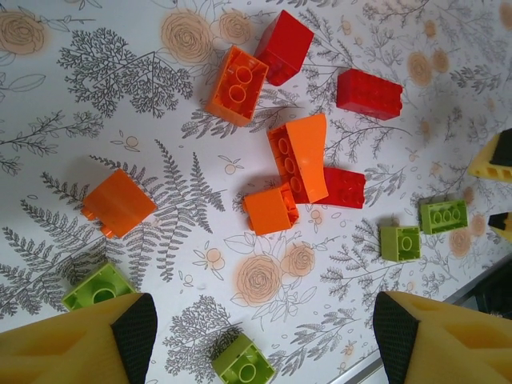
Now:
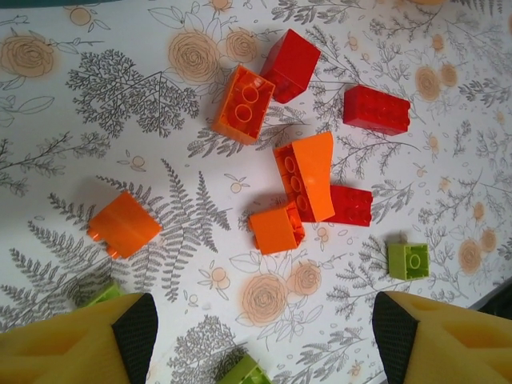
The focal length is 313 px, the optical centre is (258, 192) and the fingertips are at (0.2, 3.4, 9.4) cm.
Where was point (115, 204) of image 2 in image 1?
[109, 184]
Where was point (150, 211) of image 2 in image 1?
[144, 191]
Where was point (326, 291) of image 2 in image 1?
[319, 273]
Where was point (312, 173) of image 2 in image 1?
[306, 154]
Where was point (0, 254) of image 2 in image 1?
out of view
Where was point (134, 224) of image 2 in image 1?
[128, 204]
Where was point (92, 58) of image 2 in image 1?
[84, 36]
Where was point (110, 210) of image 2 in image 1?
[103, 190]
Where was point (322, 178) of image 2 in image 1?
[316, 159]
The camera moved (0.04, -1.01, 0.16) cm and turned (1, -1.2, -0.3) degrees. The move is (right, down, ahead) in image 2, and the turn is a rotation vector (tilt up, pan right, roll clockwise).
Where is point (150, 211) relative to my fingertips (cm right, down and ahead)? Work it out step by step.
Same point in image 1: (144, 191)
Lens distortion: small
Corrected for the turn = (144, 191) rotated by (-1, 1.2, 0.3) degrees = (151, 196)
Disparity in y = 196 - 211 = -15 px
Pixels from centre = 196 - 192 = 4 px
Depth = (focal length · move down - pixels from centre · move ahead) / disparity = (313 · (-1.01) - 4 · 0.16) / (-15) = (-316.13 - 0.64) / (-15) = -316.77 / (-15) = 21.1 cm
Right of the camera = (x - centre x) · depth / focal length = (150 - 258) · 21.1 / 313 = -7.3 cm
Down from the camera = (y - centre y) · depth / focal length = (211 - 192) · 21.1 / 313 = 1.3 cm
Offset = (right, down, depth) - fingertips = (-7.3, 1.3, 21.1) - (0.2, 3.4, 9.4) = (-7.5, -2.1, 11.7) cm
If I closed now, would that point be between the fingertips? no
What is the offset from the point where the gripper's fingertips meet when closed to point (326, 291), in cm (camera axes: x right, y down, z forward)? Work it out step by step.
Same point in image 1: (319, 273)
Lens distortion: small, but there's too little parallax to triangulate reliably
Depth ≈ 27.1 cm
Right of the camera = (x - centre x) · depth / focal length = (326 - 258) · 27.1 / 313 = 5.9 cm
Down from the camera = (y - centre y) · depth / focal length = (291 - 192) · 27.1 / 313 = 8.6 cm
Offset = (right, down, depth) - fingertips = (5.9, 8.6, 27.1) - (0.2, 3.4, 9.4) = (5.7, 5.2, 17.7) cm
If I closed now, would that point be between the fingertips? no
